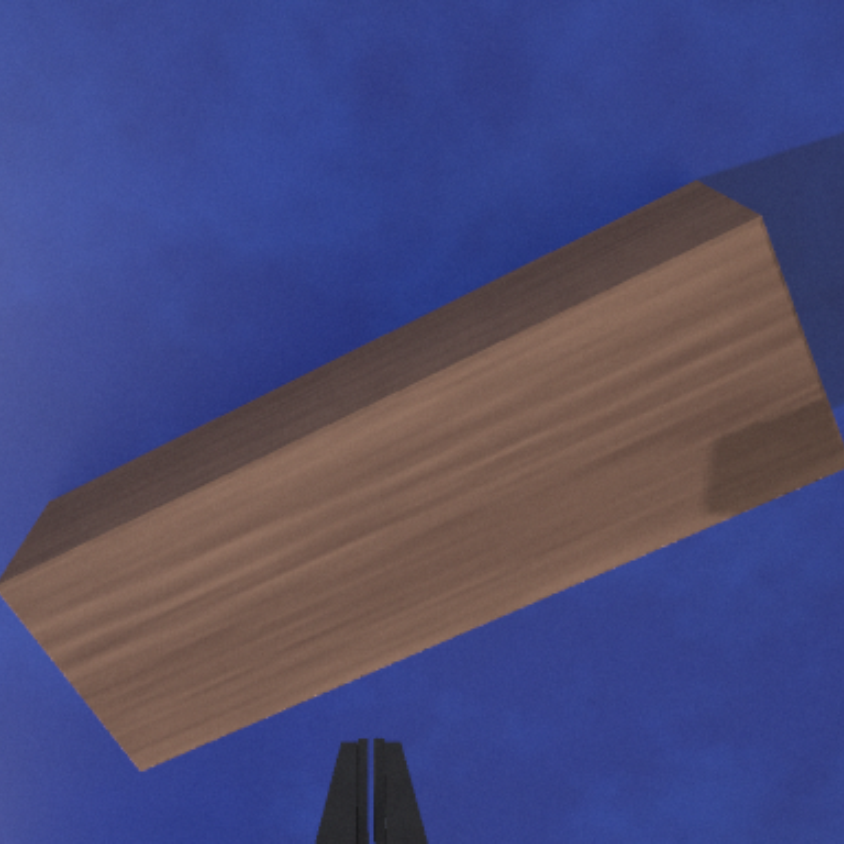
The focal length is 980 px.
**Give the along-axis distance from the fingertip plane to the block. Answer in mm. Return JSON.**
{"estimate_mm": 62}

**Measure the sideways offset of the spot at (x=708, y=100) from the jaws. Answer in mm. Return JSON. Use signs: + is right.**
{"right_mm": 73}

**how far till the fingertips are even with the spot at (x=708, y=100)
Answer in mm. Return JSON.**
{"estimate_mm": 102}

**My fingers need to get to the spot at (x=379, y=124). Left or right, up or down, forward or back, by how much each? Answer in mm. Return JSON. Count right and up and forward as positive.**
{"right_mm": 2, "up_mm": 87, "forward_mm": 102}

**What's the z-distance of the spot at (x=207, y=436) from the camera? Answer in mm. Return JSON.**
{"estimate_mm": 228}

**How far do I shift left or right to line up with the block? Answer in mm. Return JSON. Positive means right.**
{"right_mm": 13}

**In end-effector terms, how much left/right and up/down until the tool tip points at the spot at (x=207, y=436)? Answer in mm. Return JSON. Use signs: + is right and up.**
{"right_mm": -38, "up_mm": 18}

